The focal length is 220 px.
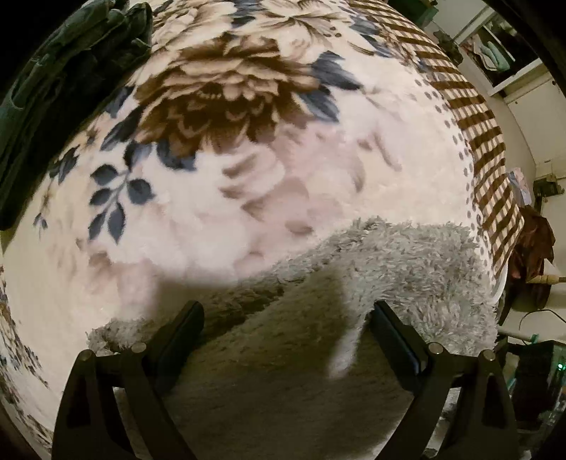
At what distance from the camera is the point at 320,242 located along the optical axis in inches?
7.42

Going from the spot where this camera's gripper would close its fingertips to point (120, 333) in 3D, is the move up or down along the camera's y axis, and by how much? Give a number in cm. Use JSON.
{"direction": "down", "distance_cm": 5.6}

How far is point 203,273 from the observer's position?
0.571 feet

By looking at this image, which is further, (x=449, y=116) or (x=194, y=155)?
(x=449, y=116)

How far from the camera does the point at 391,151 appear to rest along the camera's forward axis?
19.9 cm

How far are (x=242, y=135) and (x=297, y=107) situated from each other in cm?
6.2

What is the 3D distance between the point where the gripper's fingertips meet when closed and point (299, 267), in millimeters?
57

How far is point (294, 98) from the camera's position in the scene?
182 mm

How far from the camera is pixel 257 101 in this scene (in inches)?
6.96

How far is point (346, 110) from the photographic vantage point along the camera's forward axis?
0.625ft

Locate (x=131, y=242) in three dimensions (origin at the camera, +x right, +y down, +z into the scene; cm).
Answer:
(-13.9, 0.0, 16.2)

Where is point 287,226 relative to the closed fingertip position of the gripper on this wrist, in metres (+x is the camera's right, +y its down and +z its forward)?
(0.002, -0.048, 0.052)

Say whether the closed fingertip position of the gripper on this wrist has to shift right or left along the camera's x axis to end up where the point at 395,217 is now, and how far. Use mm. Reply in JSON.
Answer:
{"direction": "right", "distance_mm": 113}

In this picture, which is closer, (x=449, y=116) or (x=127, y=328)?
(x=127, y=328)

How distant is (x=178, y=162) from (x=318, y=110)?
0.467 feet

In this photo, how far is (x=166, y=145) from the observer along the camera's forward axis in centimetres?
16.6

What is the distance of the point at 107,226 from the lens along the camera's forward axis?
0.16m

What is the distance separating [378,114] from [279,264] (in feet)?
0.64

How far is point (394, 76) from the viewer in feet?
0.67

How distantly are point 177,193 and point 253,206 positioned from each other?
0.07m

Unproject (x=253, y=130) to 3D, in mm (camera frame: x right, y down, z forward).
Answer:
(-28, -101, 176)

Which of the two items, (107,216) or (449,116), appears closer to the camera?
(107,216)

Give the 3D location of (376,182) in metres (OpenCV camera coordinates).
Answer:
(0.090, -0.059, 0.195)

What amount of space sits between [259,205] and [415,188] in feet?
0.56

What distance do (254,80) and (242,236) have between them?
16.1 centimetres
